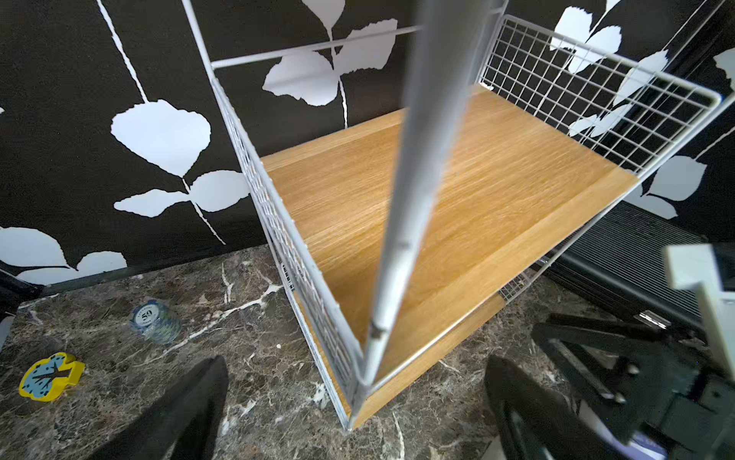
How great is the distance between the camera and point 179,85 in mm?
282

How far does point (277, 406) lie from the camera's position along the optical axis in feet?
1.079

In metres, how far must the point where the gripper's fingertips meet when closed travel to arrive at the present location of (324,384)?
0.296

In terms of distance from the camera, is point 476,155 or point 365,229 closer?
point 365,229

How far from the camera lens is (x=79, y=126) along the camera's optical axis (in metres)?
0.280

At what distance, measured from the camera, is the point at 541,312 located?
0.419 m

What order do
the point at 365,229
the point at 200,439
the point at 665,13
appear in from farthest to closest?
1. the point at 665,13
2. the point at 365,229
3. the point at 200,439

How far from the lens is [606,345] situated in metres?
0.184

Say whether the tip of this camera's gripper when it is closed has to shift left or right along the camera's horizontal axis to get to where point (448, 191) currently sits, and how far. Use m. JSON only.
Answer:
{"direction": "right", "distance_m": 0.070}

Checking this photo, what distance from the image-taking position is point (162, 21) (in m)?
0.241

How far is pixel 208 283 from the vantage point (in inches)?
16.48

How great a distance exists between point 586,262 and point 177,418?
1.723ft

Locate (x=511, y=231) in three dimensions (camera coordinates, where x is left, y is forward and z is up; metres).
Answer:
(-0.109, 0.186, -0.006)

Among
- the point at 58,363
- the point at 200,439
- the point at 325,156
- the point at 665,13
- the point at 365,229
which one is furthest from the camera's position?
the point at 665,13

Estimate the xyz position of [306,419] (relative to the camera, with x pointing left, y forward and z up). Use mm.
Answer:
(68, 322, -230)

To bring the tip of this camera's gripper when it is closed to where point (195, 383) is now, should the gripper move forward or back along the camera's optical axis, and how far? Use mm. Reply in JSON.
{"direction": "back", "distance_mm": 21}

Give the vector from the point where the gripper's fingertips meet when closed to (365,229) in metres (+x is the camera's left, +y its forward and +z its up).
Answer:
(-0.003, 0.090, 0.046)

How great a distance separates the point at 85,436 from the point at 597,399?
523 mm

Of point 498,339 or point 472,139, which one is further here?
point 498,339

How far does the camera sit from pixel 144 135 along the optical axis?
30.7cm

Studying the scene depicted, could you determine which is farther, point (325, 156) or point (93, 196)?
point (93, 196)

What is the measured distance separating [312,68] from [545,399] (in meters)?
0.337

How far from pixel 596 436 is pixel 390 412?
0.324 m

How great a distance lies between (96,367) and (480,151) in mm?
534

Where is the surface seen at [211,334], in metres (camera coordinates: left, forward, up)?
(0.217, 0.375, -0.151)

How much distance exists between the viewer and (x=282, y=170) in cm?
22.1

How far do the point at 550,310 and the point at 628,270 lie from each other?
126mm
